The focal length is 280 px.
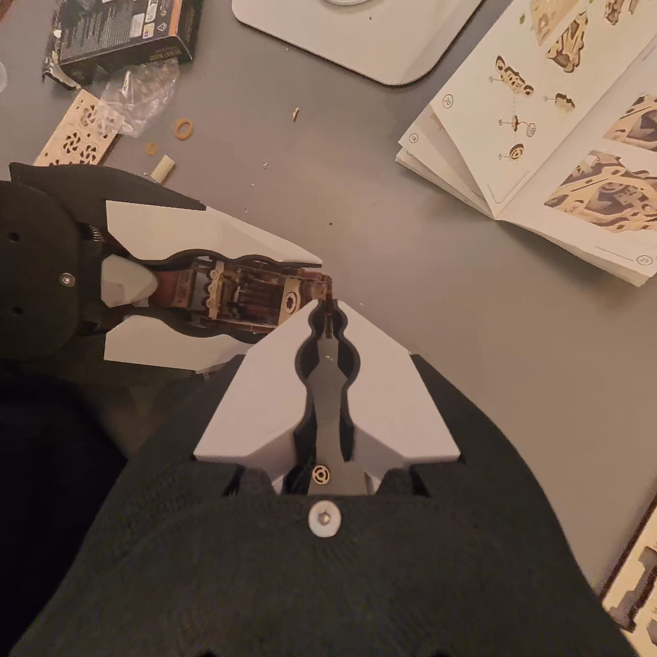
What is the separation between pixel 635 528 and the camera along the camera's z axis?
154mm

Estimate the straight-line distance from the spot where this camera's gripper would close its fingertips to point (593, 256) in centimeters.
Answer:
15.4

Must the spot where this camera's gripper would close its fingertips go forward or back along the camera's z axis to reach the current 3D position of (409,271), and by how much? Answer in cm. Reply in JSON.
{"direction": "forward", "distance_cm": 5.1}

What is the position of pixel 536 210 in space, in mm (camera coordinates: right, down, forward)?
(133, -76, 177)

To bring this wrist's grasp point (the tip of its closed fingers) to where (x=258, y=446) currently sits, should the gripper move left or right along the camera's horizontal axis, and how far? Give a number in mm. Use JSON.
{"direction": "left", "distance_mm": 17}

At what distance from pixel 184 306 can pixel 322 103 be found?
0.691ft

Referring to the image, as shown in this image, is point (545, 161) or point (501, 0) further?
point (501, 0)

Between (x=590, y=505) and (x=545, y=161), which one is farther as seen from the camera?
(x=545, y=161)

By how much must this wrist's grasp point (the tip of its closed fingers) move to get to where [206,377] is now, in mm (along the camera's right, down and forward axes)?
(-104, 56, 81)

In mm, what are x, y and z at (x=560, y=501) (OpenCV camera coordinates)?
(138, 103, 165)

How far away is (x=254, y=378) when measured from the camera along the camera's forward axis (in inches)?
3.31

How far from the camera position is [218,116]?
0.266 m

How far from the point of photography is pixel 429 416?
2.89 inches

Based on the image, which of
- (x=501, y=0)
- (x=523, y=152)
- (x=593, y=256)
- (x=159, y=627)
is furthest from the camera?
(x=501, y=0)

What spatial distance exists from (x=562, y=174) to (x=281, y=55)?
0.260m

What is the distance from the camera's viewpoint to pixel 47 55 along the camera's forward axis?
0.308 meters

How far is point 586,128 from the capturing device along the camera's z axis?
0.180 meters

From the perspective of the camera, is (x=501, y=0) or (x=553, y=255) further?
(x=501, y=0)

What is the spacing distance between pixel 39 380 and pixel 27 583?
162 millimetres

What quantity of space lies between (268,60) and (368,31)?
0.094 m

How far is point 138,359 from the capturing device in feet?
0.443

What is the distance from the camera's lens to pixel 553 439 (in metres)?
0.169

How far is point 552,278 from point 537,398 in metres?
0.078

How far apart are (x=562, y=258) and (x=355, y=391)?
0.186 m

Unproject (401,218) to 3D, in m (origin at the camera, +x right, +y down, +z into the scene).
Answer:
(0.056, -0.084, 0.210)

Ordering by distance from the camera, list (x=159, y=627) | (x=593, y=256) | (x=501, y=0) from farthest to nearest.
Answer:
(x=501, y=0)
(x=593, y=256)
(x=159, y=627)

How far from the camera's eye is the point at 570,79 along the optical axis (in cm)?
17.1
